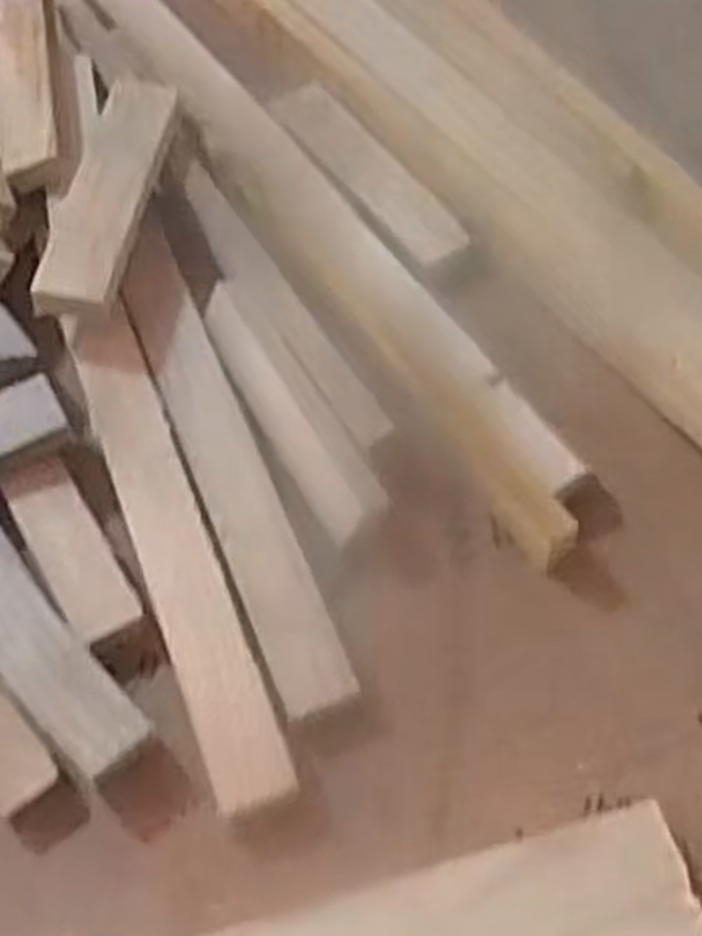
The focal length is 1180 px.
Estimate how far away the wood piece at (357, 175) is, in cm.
72.0
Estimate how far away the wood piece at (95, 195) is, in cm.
64.6
